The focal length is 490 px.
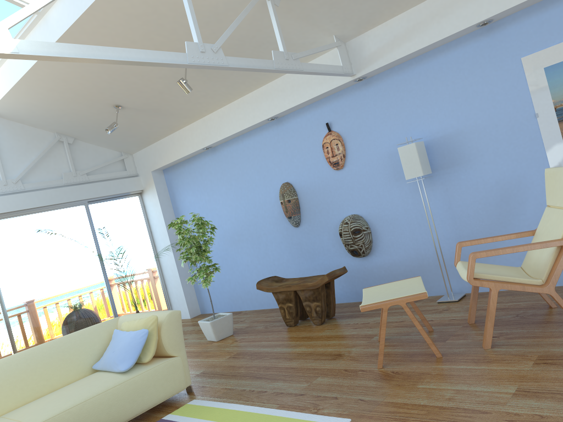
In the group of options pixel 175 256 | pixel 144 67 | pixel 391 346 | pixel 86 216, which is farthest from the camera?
pixel 175 256

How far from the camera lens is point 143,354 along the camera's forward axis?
3551 millimetres

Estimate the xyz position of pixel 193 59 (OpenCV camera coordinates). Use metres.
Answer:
(-0.57, -0.99, 3.19)

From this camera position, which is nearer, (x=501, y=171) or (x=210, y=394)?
(x=210, y=394)

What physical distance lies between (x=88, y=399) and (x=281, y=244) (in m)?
3.13

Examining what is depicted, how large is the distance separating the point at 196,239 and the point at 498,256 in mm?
2969

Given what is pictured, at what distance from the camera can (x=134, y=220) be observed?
7.17 meters

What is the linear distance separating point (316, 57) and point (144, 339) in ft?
10.1

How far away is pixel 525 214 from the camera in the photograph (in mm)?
4026

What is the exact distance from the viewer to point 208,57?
10.8ft

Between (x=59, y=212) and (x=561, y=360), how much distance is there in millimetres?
5810

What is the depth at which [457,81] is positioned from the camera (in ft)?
13.8

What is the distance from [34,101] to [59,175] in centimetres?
111

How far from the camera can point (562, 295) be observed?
3.71m

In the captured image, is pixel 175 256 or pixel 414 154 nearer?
pixel 414 154

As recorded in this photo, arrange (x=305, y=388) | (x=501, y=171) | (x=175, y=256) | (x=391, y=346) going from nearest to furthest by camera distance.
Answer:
(x=305, y=388), (x=391, y=346), (x=501, y=171), (x=175, y=256)

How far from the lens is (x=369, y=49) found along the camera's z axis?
4.47 meters

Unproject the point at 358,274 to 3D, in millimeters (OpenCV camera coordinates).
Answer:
(828, 680, 5223)

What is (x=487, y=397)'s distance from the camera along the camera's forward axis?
2.45 m

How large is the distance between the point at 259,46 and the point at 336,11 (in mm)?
848

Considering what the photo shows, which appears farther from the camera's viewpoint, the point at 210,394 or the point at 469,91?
the point at 469,91

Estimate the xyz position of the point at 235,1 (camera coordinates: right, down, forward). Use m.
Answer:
(-0.39, -1.74, 4.06)

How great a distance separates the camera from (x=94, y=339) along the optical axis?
12.8ft
